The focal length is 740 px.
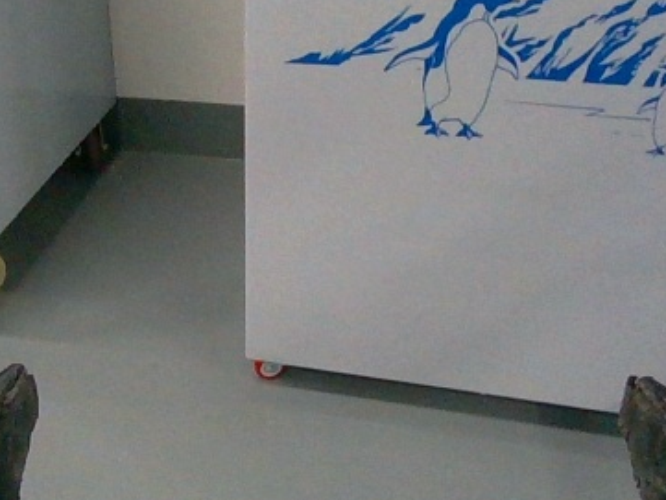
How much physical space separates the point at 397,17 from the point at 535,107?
12.6 cm

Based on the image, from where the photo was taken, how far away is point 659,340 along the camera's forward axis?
67.6cm

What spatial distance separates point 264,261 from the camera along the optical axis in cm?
69.9

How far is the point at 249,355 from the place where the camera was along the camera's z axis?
2.450ft

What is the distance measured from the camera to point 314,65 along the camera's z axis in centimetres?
57.8

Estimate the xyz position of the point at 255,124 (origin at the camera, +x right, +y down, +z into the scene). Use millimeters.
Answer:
(-66, -105, 614)

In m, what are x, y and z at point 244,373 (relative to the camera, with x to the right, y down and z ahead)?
(-0.103, 0.143, 0.848)

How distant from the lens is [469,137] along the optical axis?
0.595 metres

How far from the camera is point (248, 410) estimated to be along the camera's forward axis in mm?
804

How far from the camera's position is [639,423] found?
0.328 ft

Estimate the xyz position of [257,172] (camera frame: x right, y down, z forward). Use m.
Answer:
(-0.067, -0.068, 0.643)

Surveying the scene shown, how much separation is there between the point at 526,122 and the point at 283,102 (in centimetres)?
19.2

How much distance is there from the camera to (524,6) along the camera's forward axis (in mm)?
534

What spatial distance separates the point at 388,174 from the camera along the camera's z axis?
62.4 centimetres
